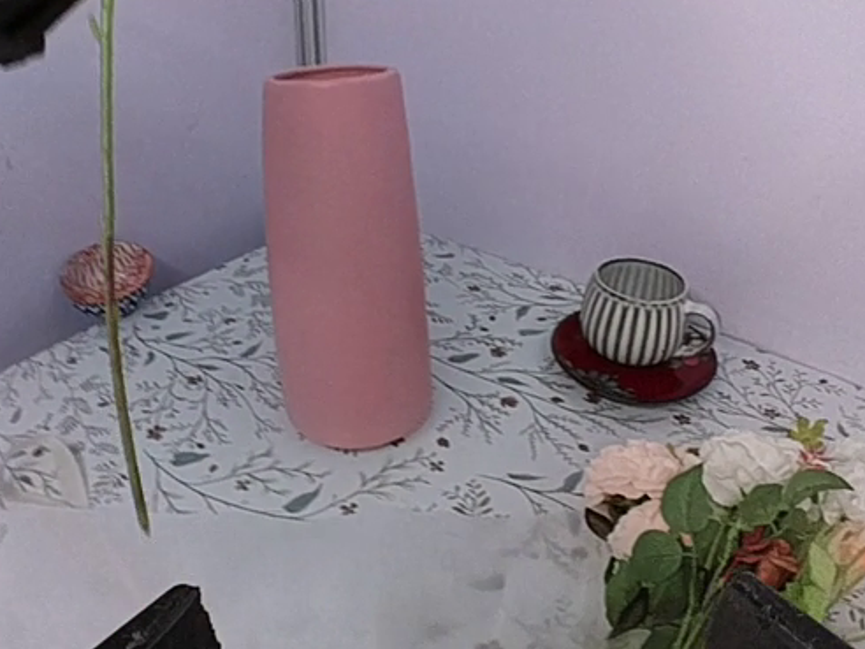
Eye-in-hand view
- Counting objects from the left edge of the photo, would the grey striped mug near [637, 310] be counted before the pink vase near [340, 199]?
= no
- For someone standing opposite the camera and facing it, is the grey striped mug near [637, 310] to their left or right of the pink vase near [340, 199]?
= left
